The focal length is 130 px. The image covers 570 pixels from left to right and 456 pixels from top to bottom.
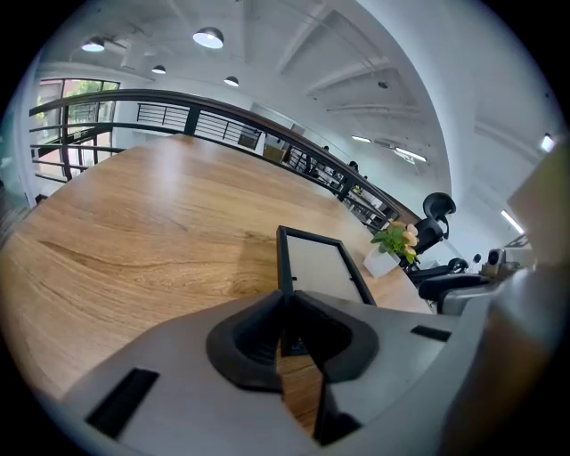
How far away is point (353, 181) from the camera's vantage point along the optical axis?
43.23 inches

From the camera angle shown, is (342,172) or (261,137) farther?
(261,137)

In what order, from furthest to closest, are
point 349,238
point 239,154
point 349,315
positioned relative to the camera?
point 239,154
point 349,238
point 349,315

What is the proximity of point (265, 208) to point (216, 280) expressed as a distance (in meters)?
0.20

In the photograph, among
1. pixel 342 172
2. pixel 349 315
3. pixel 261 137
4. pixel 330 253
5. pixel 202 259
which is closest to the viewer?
pixel 349 315

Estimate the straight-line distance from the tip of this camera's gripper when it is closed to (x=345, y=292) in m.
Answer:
0.06

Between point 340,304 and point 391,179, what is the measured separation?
19.549ft

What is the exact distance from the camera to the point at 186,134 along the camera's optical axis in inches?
23.25

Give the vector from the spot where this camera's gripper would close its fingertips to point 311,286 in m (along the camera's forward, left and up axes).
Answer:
(0.017, -0.018, -0.006)

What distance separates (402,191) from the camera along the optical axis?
3874 mm

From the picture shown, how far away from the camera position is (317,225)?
0.35 meters

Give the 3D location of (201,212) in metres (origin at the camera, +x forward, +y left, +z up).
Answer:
(0.192, 0.132, 0.023)

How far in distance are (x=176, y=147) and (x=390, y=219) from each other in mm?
2467

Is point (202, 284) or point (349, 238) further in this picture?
point (349, 238)

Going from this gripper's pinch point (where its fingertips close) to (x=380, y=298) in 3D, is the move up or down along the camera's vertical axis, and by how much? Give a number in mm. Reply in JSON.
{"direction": "down", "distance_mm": 100}

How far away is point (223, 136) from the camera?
4.44m

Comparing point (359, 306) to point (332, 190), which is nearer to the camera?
point (359, 306)

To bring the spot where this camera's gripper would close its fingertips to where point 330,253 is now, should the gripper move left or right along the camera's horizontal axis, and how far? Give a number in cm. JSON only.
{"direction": "right", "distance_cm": 5.2}

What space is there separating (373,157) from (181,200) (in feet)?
21.16

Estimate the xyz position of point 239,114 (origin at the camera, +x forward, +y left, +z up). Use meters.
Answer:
(0.602, 0.257, 0.630)

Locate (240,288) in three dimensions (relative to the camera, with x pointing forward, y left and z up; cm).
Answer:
(13.5, 4.9, -6.7)

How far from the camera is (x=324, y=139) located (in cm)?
510.3

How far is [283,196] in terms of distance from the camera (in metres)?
0.41

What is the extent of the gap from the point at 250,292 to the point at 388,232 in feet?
1.02

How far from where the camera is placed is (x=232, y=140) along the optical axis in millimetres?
4640

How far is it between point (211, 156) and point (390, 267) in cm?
62.6

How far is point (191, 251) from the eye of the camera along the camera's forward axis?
13.7cm
